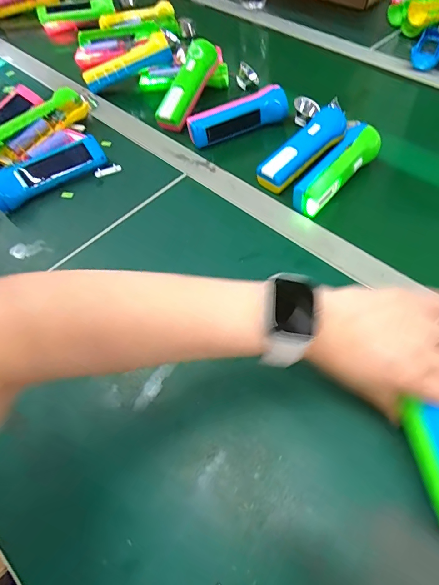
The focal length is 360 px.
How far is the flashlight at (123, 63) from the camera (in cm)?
61.2
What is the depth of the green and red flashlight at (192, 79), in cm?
58.6
